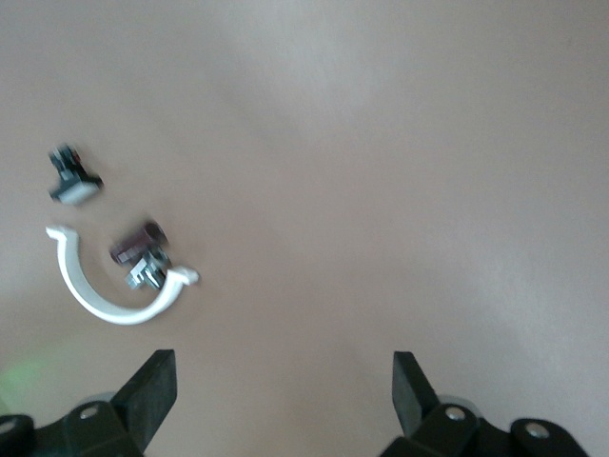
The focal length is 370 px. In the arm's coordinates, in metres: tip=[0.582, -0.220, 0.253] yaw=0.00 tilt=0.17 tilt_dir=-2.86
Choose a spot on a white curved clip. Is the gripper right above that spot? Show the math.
White curved clip: at (95, 296)
Going straight down, the gripper lands at: (336, 256)
Gap right in the picture ≈ -0.316 m
Gap up in the picture ≈ -0.058 m
Picture right, in the arm's axes = (cos(yaw), sin(yaw)) = (cos(0.00), sin(0.00)) = (1.000, 0.000)
Picture up, in the arm's axes = (-sin(yaw), cos(yaw)) = (0.000, 1.000)
Move = gap right × picture right + gap up × picture up = -0.316 × (1.000, 0.000) + (-0.058) × (0.000, 1.000) = (-0.316, -0.058) m
Target = tip + move = (0.582, -0.220) + (-0.316, -0.058) = (0.266, -0.278) m
Length of the move = √((-0.316)² + (-0.058)²) = 0.321 m
Lined up (within 0.02 m)? 0.321 ≥ 0.02, so no
